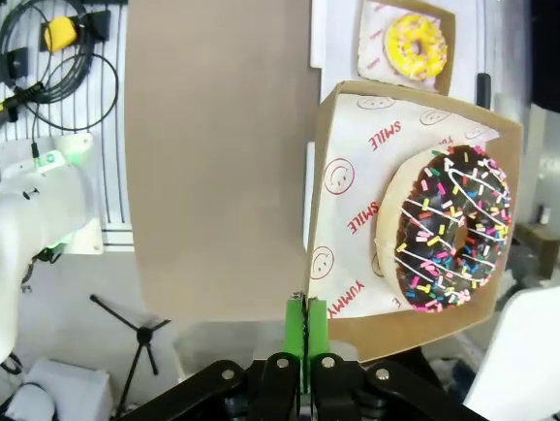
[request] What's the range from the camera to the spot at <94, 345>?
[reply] 1.554 meters
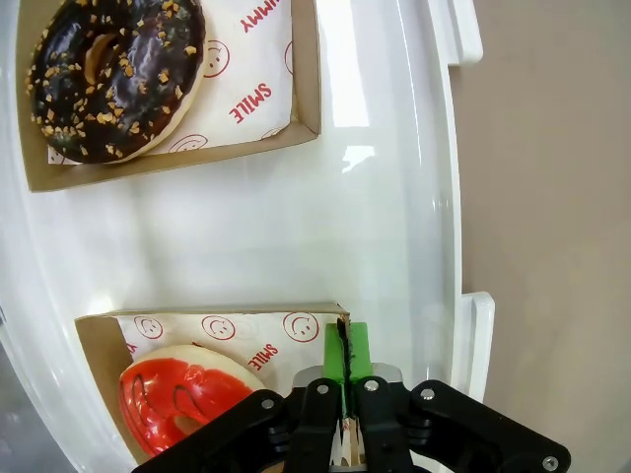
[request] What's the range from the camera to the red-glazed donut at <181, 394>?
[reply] 0.154 meters
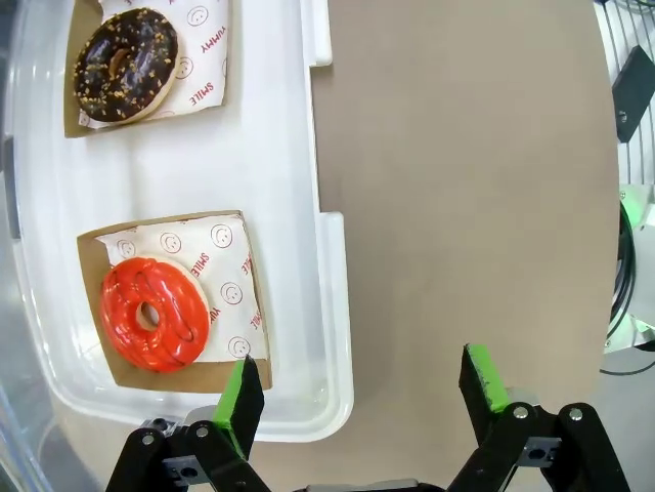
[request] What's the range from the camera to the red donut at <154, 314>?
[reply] 0.257 meters
